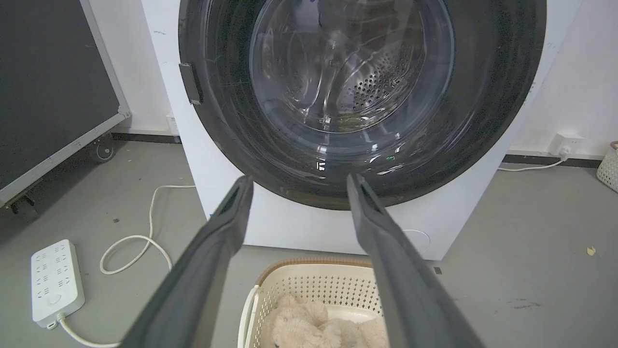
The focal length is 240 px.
Q1. How far is the washing machine door at pixel column 357, row 91 from me, looking through this camera? A rough figure will do.
A1. 41 cm

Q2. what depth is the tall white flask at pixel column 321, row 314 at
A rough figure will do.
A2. I don't see the tall white flask anywhere in the frame.

